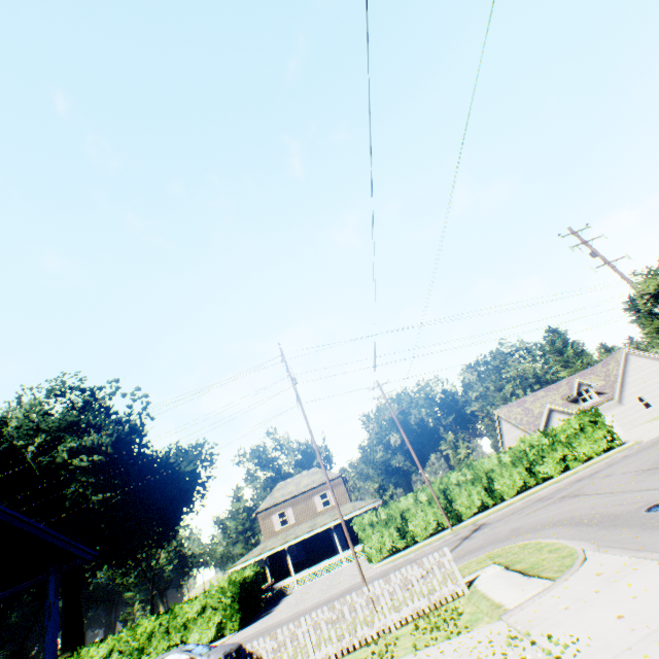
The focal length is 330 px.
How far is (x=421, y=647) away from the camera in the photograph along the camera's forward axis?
780cm

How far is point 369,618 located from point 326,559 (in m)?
26.5

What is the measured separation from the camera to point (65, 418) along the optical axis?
147ft

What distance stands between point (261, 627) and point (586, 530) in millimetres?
19483

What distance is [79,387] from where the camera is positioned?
1890 inches

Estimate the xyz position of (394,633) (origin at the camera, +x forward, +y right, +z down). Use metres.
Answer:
(9.72, 1.93, 8.97)

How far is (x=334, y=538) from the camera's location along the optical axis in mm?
35438

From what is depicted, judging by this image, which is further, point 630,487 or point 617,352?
point 617,352

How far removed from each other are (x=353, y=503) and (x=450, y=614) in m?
29.0

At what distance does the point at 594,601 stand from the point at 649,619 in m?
1.39

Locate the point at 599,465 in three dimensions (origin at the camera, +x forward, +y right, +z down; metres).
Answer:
(22.05, 18.09, 9.13)

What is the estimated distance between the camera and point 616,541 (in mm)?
8961

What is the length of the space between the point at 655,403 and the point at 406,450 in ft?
157

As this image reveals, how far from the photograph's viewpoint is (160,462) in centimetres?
4828

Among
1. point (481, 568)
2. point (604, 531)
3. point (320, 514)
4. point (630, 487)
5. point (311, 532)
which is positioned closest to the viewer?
point (604, 531)

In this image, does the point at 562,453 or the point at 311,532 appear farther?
the point at 311,532

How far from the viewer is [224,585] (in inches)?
997

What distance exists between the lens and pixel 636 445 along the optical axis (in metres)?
23.0

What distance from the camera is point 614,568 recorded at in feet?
24.5

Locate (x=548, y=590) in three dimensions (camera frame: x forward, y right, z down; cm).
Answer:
(781, 519, 619)

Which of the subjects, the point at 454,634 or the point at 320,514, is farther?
the point at 320,514

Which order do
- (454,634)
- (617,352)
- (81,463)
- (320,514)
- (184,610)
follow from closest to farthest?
(454,634) → (184,610) → (320,514) → (617,352) → (81,463)

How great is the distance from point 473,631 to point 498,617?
0.73 meters
